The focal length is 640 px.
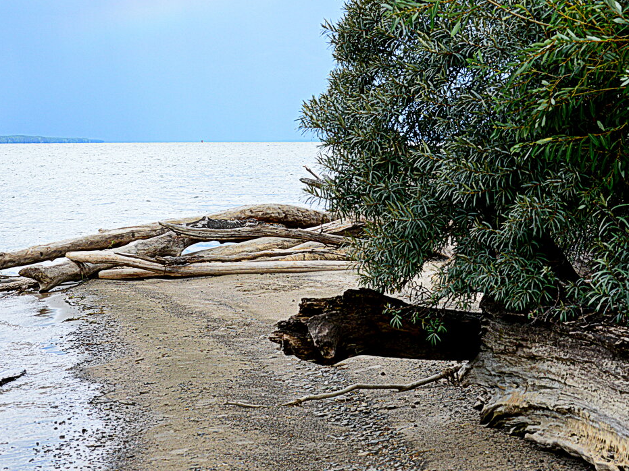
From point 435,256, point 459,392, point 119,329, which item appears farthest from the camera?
point 119,329

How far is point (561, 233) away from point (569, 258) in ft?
2.26

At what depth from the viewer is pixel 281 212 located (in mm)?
16183

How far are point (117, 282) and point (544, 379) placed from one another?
11749mm

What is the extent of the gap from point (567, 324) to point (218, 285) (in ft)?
32.6

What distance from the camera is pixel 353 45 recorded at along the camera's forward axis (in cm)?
611

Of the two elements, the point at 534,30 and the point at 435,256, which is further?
the point at 435,256

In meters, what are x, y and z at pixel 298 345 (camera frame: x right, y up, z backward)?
(-0.15, -1.02, -6.00)

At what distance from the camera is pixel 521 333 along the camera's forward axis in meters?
5.35

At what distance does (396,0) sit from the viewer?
4.24 metres

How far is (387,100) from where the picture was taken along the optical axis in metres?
5.48

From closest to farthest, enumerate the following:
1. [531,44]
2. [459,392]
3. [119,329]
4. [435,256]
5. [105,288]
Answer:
[531,44]
[435,256]
[459,392]
[119,329]
[105,288]

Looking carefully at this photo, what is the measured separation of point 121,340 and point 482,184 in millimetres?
7335

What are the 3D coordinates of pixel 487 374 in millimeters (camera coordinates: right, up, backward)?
(1564, -1255, -5777)

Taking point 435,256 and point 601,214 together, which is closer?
point 601,214

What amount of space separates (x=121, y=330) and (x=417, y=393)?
5809 millimetres

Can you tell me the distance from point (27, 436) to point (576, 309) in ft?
18.7

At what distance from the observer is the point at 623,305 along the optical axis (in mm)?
4556

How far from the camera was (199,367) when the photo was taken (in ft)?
28.4

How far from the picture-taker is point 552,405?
5070mm

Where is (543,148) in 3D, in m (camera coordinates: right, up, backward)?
(1.57, 0.60, -4.38)

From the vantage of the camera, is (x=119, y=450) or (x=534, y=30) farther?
(x=119, y=450)

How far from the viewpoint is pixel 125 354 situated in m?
9.60
